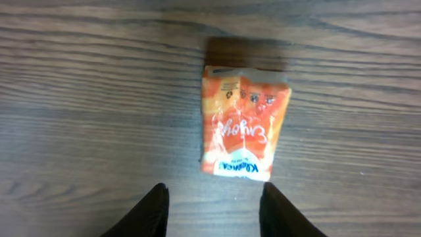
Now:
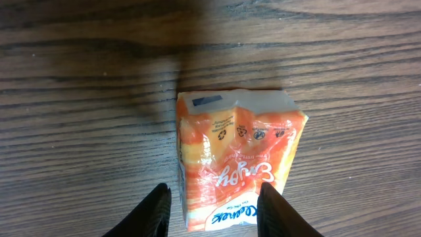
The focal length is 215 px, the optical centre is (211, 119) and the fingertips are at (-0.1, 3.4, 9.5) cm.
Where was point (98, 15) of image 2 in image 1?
[205, 9]
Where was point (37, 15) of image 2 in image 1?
[170, 4]
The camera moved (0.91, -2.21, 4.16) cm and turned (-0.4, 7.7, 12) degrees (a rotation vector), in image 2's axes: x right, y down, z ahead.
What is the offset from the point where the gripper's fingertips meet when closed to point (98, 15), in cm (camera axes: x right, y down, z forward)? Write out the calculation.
Match in image 1: (205, 9)
Lens distortion: small
Without the rotation = (205, 9) rotated by (0.4, -7.7, -12) degrees = (152, 12)
Disparity in x = 152 - 98 = 54 px
Pixels from centre = 152 - 211 = -59 px
Depth = (focal length · move right - pixels from centre · move ahead) / disparity = (215 · 0.91 - (-59) · 4.16) / 54 = (195.65 - (-245.44)) / 54 = 441.09 / 54 = 8.2 cm
Right of the camera = (x - centre x) · depth / focal length = (98 - 211) · 8.2 / 215 = -4.3 cm
Down from the camera = (y - centre y) · depth / focal length = (15 - 119) · 8.2 / 215 = -4.0 cm
Offset = (right, down, depth) - fingertips = (-4.3, -4.0, 8.2) - (-0.1, 3.4, 9.5) = (-4.2, -7.4, -1.3) cm
If I closed now, would that point be between the fingertips? no
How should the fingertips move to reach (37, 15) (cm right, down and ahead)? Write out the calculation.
Match in image 1: (170, 4)
Lens distortion: small
Without the rotation = (170, 4) rotated by (0.4, -7.7, -12) degrees = (114, 12)
Disparity in x = 114 - 37 = 77 px
Pixels from centre = 114 - 211 = -97 px
Depth = (focal length · move right - pixels from centre · move ahead) / disparity = (215 · 0.91 - (-97) · 4.16) / 77 = (195.65 - (-403.52)) / 77 = 599.17 / 77 = 7.8 cm
Right of the camera = (x - centre x) · depth / focal length = (37 - 211) · 7.8 / 215 = -6.3 cm
Down from the camera = (y - centre y) · depth / focal length = (15 - 119) · 7.8 / 215 = -3.8 cm
Offset = (right, down, depth) - fingertips = (-6.3, -3.8, 7.8) - (-0.1, 3.4, 9.5) = (-6.2, -7.2, -1.7) cm
If I closed now, would that point be between the fingertips? no
